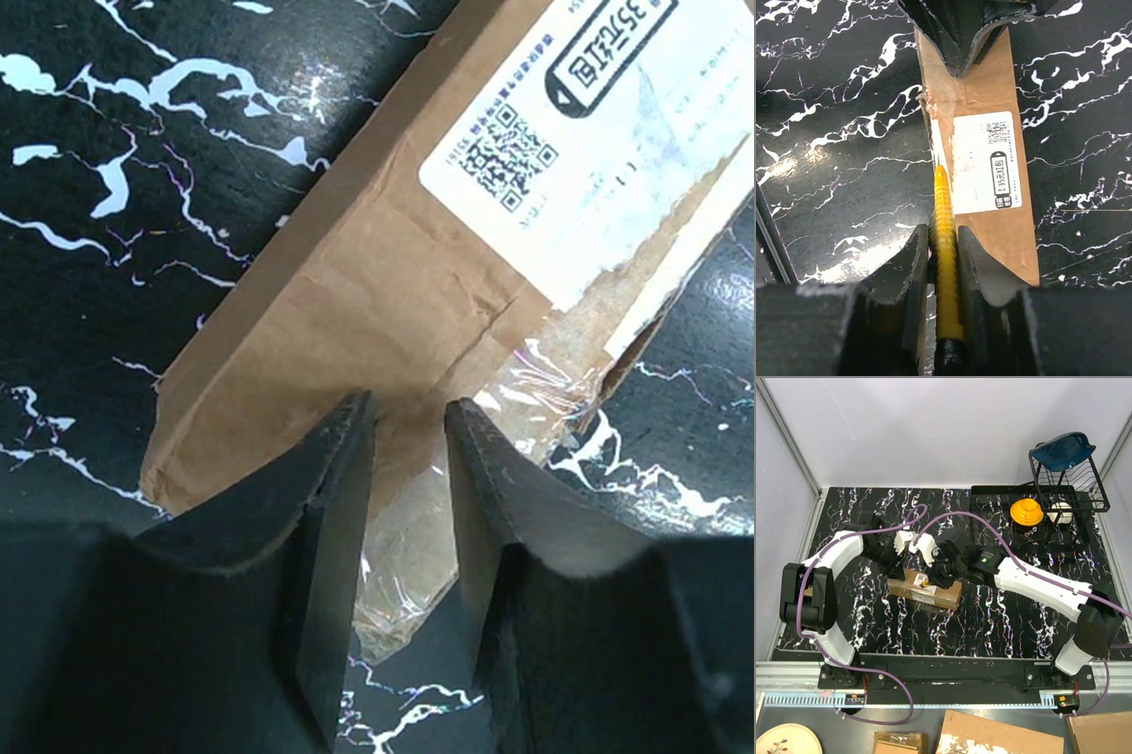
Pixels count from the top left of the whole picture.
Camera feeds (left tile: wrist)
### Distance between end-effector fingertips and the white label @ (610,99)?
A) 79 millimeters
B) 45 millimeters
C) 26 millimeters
A

